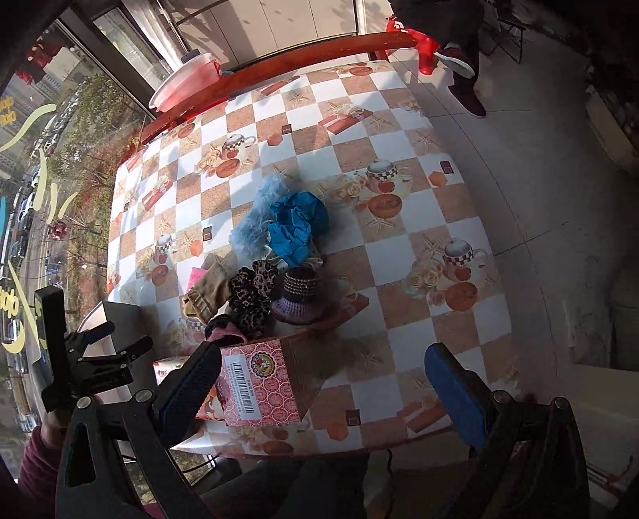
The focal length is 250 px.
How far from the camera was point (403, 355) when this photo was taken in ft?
1.04

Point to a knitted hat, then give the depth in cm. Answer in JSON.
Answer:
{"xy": [299, 295], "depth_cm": 29.6}

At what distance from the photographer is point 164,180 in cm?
44.8

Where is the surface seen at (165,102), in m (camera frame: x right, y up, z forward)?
(-0.697, 0.760, 0.735)

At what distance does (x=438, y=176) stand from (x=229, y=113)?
0.46 metres

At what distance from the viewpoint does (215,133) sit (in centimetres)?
44.1

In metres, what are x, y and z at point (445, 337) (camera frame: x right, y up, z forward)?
(0.174, -0.091, 0.308)

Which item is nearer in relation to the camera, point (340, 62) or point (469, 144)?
point (340, 62)

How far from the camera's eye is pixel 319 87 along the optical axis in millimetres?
416

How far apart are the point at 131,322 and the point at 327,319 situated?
0.37m

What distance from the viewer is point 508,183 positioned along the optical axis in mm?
861

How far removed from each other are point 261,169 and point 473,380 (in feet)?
1.42

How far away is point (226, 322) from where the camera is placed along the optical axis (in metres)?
0.33

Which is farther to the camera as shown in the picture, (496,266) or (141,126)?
(141,126)

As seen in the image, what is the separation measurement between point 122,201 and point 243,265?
17.55 inches

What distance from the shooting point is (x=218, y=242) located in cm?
39.4

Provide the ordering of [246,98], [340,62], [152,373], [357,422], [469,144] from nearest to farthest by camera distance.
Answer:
[357,422] < [152,373] < [246,98] < [340,62] < [469,144]

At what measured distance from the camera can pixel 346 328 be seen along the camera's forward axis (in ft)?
1.10
